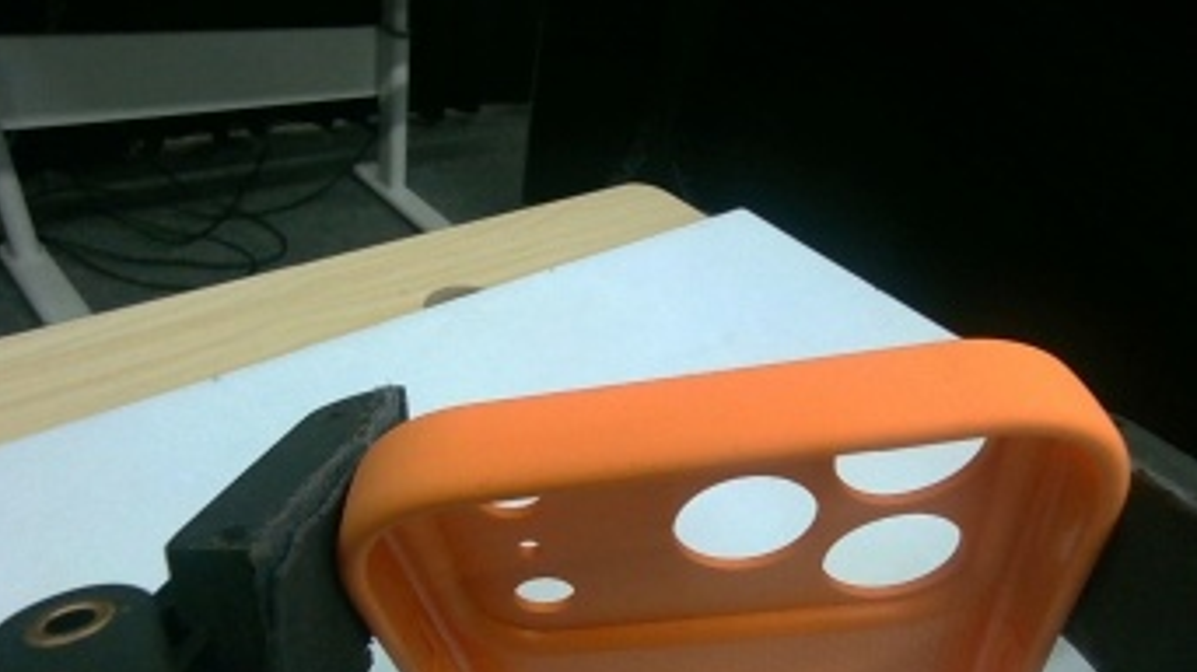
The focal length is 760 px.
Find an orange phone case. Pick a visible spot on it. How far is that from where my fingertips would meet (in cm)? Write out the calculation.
Where the fingertips would meet: pixel (705, 435), depth ≈ 11.4 cm
Orange phone case: pixel (642, 670), depth ≈ 9.6 cm
Forward = object depth - fingertip depth = 9.6 - 11.4 = -1.8 cm
Right of the fingertips ≈ -0.9 cm
Down from the fingertips ≈ 2.9 cm
Total distance = sqrt(forward^2 + right^2 + down^2) = sqrt((-1.8)^2 + (-0.9)^2 + 2.9^2) = 3.5 cm
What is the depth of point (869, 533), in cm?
34.8
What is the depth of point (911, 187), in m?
1.104
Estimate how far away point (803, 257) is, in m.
0.544
